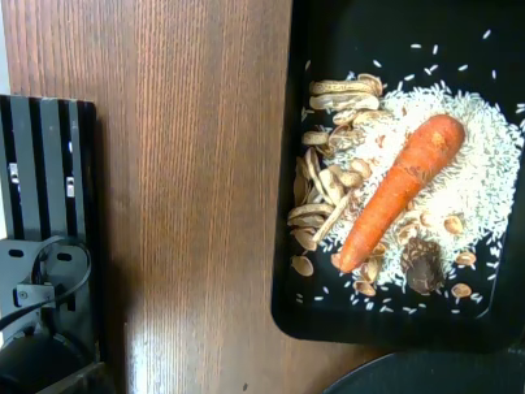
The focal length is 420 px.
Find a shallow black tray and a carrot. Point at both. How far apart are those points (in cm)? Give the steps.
Shallow black tray: pixel (350, 33), depth ≈ 29.9 cm
Carrot: pixel (435, 141), depth ≈ 29.1 cm
Offset across the image ≈ 9.8 cm
Depth offset = 29.9 - 29.1 = 0.8 cm
Total distance = √(offset across the image² + depth offset²) = √(9.8² + 0.8²) = 9.8 cm
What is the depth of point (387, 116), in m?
0.312
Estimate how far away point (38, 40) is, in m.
0.297
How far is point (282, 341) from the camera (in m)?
0.355
